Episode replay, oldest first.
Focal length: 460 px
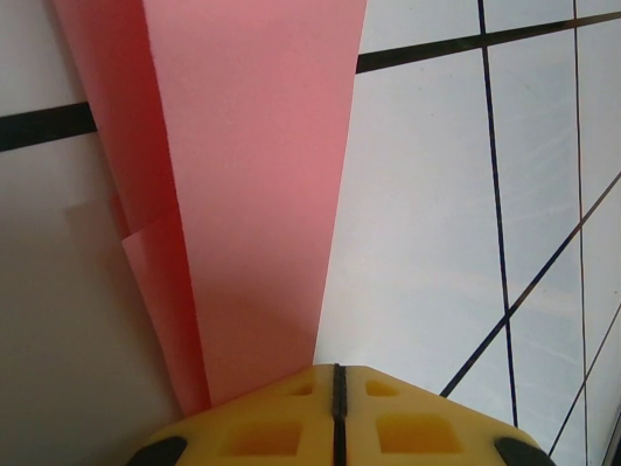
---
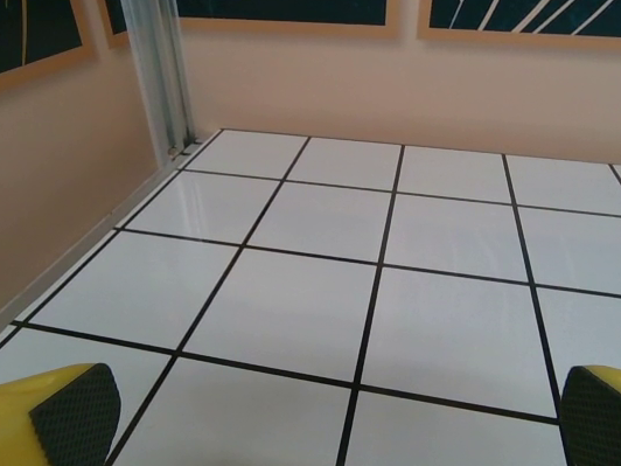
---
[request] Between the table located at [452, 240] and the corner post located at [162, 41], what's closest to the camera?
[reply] The table is closest.
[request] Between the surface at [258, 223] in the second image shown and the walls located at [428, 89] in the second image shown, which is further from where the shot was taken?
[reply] The walls located at [428, 89] in the second image shown is further away.
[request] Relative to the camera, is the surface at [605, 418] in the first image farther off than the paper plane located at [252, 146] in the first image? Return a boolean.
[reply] True
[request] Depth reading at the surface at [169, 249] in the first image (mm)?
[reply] Roughly 72 mm.
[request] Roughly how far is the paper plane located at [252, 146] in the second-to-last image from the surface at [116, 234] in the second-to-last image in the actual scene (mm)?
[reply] 26 mm
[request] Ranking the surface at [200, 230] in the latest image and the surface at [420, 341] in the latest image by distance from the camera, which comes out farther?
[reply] The surface at [200, 230] in the latest image is further away.
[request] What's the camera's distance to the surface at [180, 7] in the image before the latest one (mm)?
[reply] Around 67 mm.
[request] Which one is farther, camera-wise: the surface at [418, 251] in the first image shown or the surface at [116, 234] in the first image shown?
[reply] The surface at [418, 251] in the first image shown is further.
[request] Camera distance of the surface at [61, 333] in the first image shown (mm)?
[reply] I'd say 64 mm.
